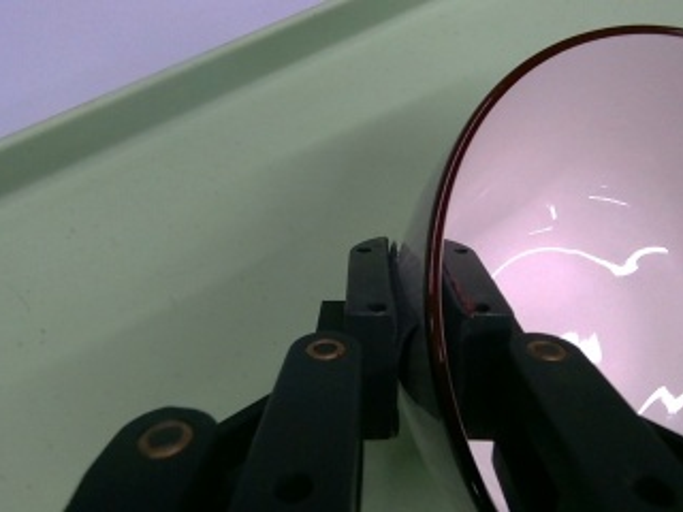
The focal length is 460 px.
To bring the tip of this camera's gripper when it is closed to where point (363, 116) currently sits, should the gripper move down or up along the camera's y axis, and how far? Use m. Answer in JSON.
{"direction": "up", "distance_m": 0.051}

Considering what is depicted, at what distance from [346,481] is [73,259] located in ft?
0.327

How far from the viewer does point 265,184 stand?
13.3 centimetres

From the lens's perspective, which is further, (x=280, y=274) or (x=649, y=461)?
(x=280, y=274)

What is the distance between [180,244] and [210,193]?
16 mm

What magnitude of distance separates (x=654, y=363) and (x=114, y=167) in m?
0.166

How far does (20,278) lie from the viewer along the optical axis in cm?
11.5

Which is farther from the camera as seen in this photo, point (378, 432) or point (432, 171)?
point (432, 171)

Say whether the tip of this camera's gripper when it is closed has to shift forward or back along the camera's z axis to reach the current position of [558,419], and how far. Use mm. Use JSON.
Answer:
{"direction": "back", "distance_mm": 57}

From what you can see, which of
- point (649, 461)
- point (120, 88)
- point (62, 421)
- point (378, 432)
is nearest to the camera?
point (649, 461)

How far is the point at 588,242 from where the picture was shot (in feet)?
0.449

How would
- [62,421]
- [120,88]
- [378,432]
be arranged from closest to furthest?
1. [378,432]
2. [62,421]
3. [120,88]

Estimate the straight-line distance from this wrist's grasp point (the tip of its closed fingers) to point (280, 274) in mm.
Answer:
35

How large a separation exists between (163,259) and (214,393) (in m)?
0.037

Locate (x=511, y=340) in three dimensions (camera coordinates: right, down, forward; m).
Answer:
(0.027, 0.013, 0.073)

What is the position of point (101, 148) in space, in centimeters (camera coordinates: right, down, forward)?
(-6.3, -2.8, 12.4)

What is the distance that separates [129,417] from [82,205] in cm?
5.5

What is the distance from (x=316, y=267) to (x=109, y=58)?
0.084m

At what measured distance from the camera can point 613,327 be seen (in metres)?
0.138

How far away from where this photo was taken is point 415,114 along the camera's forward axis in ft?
0.485

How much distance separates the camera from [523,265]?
13.5 centimetres

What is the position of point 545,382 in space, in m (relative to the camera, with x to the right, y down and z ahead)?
(0.028, 0.018, 0.063)

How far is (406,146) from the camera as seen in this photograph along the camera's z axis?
144 mm

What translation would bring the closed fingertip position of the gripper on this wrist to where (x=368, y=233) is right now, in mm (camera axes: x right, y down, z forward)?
(-7, -14, 23)

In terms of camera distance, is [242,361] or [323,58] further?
[323,58]

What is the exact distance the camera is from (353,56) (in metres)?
0.148

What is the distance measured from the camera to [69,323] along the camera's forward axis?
0.377ft
